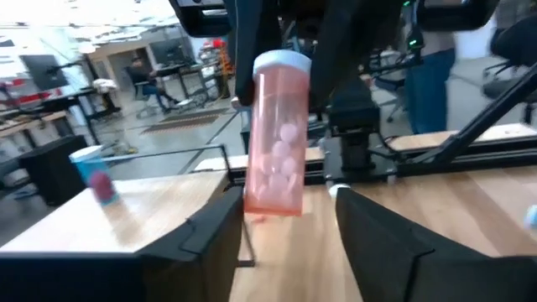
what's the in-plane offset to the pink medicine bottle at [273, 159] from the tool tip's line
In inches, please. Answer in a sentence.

Relative to where the gripper currently aims, the pink medicine bottle at [273, 159] lies 0.4 inches left and 0.7 inches up.

